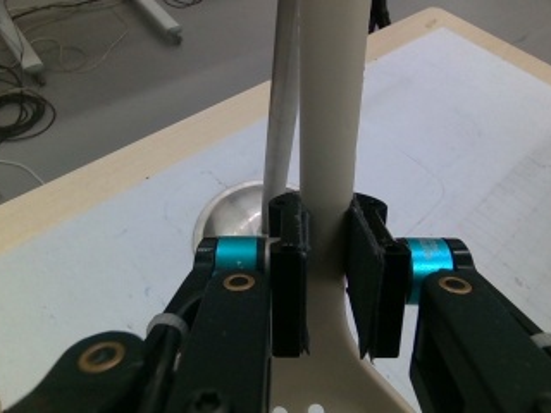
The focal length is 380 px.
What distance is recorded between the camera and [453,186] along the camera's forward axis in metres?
0.44

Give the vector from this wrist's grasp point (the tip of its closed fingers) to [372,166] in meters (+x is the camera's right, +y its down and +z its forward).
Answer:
(0.105, -0.056, 0.336)

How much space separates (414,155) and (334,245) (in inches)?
15.89

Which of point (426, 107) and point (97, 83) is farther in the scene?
point (97, 83)

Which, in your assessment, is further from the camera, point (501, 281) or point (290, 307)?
point (501, 281)

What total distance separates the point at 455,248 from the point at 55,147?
56.98 inches

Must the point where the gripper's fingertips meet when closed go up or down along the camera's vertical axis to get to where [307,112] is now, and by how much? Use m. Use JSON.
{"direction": "up", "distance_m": 0.030}

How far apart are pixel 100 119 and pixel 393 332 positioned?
1489mm

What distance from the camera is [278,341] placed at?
0.266ft

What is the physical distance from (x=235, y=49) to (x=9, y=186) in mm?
1045

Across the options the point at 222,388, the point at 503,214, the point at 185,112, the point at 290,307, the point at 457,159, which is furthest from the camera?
the point at 185,112

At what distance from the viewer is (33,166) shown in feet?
4.04

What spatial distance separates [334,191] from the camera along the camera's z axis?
96 millimetres

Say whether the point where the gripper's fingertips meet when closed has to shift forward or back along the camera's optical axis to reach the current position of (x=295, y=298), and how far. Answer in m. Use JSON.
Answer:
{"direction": "back", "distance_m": 0.035}

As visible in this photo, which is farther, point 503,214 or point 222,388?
point 503,214

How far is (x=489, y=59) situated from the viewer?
0.62 metres

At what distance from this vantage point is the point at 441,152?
47.3cm

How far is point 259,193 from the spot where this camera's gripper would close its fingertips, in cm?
29.1

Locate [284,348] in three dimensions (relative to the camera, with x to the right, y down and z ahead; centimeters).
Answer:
(0.2, 3.1, 8.1)

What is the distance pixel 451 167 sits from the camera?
0.46 metres

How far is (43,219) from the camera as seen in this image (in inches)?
14.95

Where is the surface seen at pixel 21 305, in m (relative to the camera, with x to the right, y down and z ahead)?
(-0.214, 0.084, 0.321)

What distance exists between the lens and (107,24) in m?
1.71

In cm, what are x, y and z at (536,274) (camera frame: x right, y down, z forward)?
(27.2, 7.1, 37.7)

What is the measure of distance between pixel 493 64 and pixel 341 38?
0.66 meters

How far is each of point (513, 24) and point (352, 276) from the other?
2536 millimetres

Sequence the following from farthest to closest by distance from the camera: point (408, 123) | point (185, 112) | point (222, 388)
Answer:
point (185, 112)
point (408, 123)
point (222, 388)
